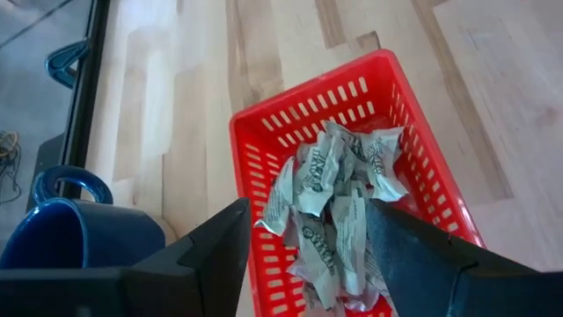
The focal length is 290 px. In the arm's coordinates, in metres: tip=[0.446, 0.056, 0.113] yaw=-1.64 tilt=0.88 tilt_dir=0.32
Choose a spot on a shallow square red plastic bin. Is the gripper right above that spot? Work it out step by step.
Shallow square red plastic bin: pixel (361, 96)
Going straight down, the gripper lands at: (345, 235)
Error right in the image ≈ 0.019 m
Error up in the image ≈ 0.091 m
Image right, in the arm's axes = (cos(yaw), sin(yaw)) = (cos(-1.64), sin(-1.64)) = (-0.069, -0.998)
Image up, in the arm's axes = (-sin(yaw), cos(yaw)) = (0.998, -0.069)
Move = error right * image right + error up * image up = 0.019 * (-0.069, -0.998) + 0.091 * (0.998, -0.069) = (0.090, -0.025) m
Target = tip + move = (0.446, 0.056) + (0.090, -0.025) = (0.536, 0.031) m
Distance to move = sqrt(0.090^2 + (-0.025)^2) = 0.093 m
Lined up (within 0.02 m)? 0.093 >= 0.02, so no
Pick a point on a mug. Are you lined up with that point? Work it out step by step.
Mug: pixel (46, 241)
Going straight down, the gripper lands at: (345, 235)
Error right in the image ≈ -0.234 m
Error up in the image ≈ 0.009 m, after correcting for the viewing angle (in raw pixels, the point is below the landing spot)
Image right, in the arm's axes = (cos(yaw), sin(yaw)) = (cos(-1.64), sin(-1.64)) = (-0.069, -0.998)
Image up, in the arm's axes = (-sin(yaw), cos(yaw)) = (0.998, -0.069)
Move = error right * image right + error up * image up = -0.234 * (-0.069, -0.998) + 0.009 * (0.998, -0.069) = (0.025, 0.233) m
Target = tip + move = (0.446, 0.056) + (0.025, 0.233) = (0.471, 0.289) m
Distance to move = sqrt(0.025^2 + 0.233^2) = 0.234 m
Lined up (within 0.02 m)? 0.234 >= 0.02, so no
